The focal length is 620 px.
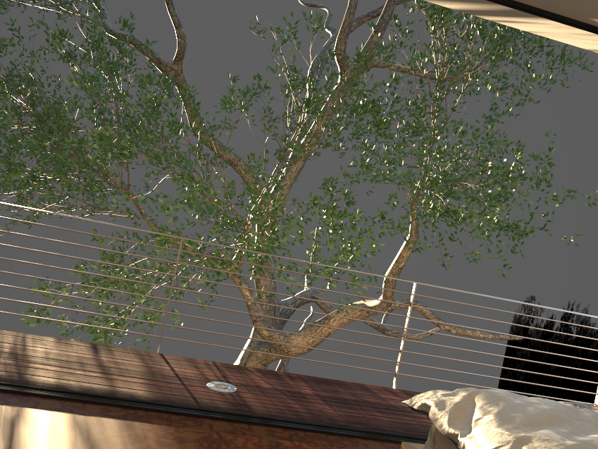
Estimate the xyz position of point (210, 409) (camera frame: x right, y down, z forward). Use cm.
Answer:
(-45, 96, 331)

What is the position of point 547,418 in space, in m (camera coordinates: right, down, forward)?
(0.89, 0.70, 2.19)

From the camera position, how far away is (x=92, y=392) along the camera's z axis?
3256 millimetres

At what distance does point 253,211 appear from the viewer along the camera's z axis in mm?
7063

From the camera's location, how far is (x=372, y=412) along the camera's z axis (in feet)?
12.4

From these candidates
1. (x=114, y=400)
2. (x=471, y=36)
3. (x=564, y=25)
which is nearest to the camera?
(x=114, y=400)

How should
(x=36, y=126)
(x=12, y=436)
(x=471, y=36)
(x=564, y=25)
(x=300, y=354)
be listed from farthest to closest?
(x=300, y=354) → (x=36, y=126) → (x=471, y=36) → (x=564, y=25) → (x=12, y=436)

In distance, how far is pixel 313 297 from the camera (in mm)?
13577

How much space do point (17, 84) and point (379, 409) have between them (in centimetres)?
819

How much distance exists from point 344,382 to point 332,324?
6796 mm

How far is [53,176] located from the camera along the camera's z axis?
8892 mm

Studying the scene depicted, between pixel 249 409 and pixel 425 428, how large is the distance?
106cm

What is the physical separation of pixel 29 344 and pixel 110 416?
1.10 m

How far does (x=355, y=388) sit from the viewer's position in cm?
420

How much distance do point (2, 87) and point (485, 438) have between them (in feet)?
27.2

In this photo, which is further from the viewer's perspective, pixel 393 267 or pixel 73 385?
pixel 393 267

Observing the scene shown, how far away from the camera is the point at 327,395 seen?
3.94m

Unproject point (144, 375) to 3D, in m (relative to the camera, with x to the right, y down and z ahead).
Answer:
(-0.88, 0.86, 3.67)

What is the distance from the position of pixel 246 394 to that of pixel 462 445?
5.76 ft

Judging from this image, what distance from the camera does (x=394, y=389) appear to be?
4.37 metres

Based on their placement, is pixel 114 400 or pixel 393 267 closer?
pixel 114 400

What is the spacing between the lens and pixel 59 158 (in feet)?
25.8

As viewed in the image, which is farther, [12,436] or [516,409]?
[12,436]
